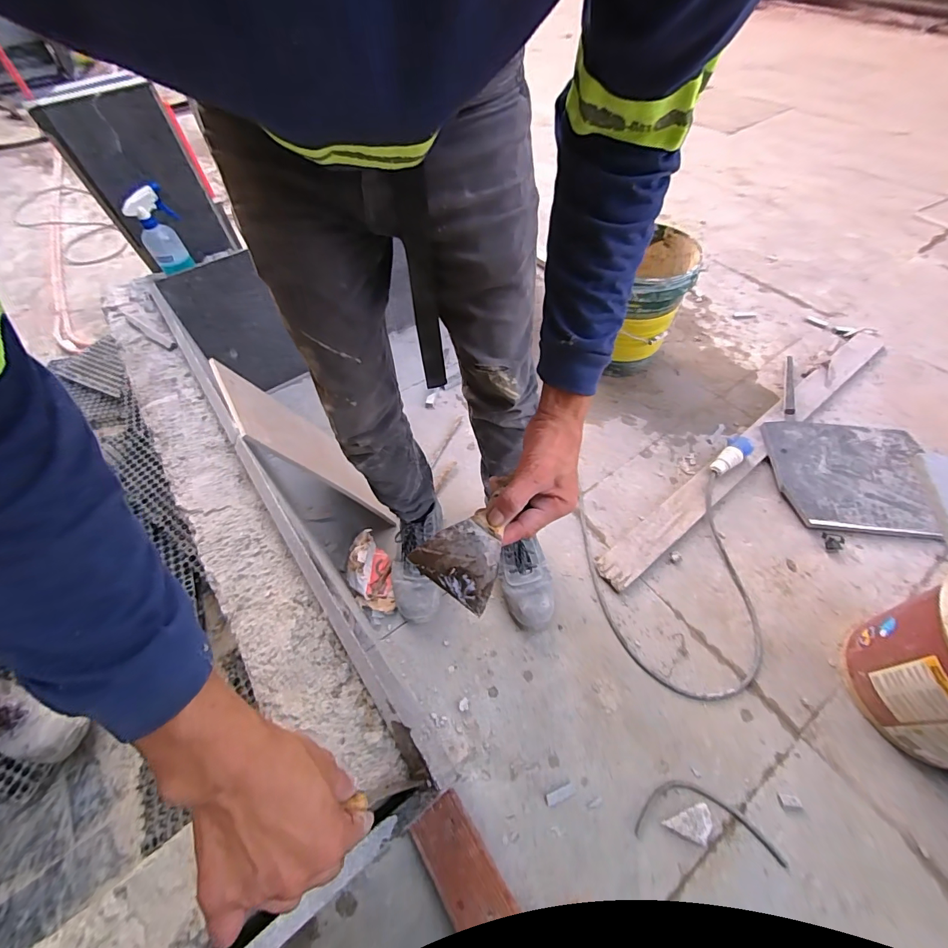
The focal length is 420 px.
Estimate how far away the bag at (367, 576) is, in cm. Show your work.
Opposite edges: (364, 529), (373, 611)
Physical size ≈ 18.0 cm
Size in pixels = √((373 - 364)² + (611 - 529)²) = 82 px
Distance from the camera = focal length · physical size / size in pixels = 420 · 18.0 / 82 = 92.2 cm
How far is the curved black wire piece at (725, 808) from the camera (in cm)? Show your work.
Opposite edges: (634, 827), (787, 861)
Physical size ≈ 26.0 cm
Size in pixels = √((787 - 634)² + (861 - 827)²) = 157 px
Distance from the camera = focal length · physical size / size in pixels = 420 · 26.0 / 157 = 69.6 cm
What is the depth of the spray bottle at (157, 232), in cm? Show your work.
Opposite edges: (135, 190), (186, 270)
Physical size ≈ 21.5 cm
Size in pixels = √((186 - 135)² + (270 - 190)²) = 95 px
Distance from the camera = focal length · physical size / size in pixels = 420 · 21.5 / 95 = 95.1 cm
